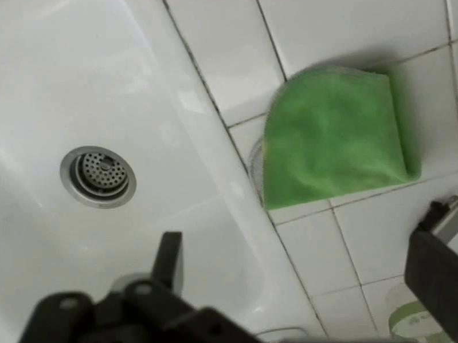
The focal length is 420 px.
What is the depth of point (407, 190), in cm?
36.4
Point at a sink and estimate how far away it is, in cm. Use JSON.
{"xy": [194, 106], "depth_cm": 32.5}
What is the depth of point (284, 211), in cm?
38.5
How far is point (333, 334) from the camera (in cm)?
49.0
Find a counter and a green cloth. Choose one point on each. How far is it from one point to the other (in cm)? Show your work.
Counter: at (222, 56), depth ≈ 30.2 cm
Green cloth: at (337, 138), depth ≈ 31.3 cm
Difference across the image ≈ 10.4 cm
Depth difference = 31.3 − 30.2 = 1.1 cm
Distance = √(difference across the image² + depth difference²) = √(10.4² + 1.1²) = 10.5 cm
